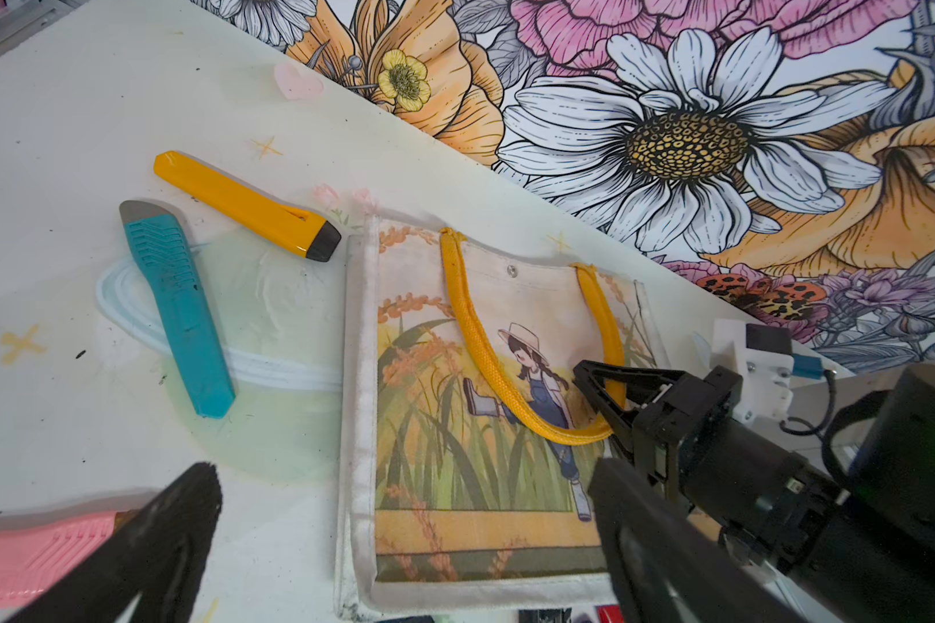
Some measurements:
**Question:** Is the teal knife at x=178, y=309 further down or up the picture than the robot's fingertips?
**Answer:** Up.

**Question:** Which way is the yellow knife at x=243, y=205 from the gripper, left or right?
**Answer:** Left.

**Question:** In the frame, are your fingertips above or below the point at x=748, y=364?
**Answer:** Below.

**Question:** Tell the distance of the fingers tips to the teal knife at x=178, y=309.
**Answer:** 217 mm.

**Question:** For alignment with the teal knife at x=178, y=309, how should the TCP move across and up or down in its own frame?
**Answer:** Left: 150 mm, down: 48 mm.

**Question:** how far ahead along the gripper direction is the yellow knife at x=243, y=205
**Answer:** 227 mm.

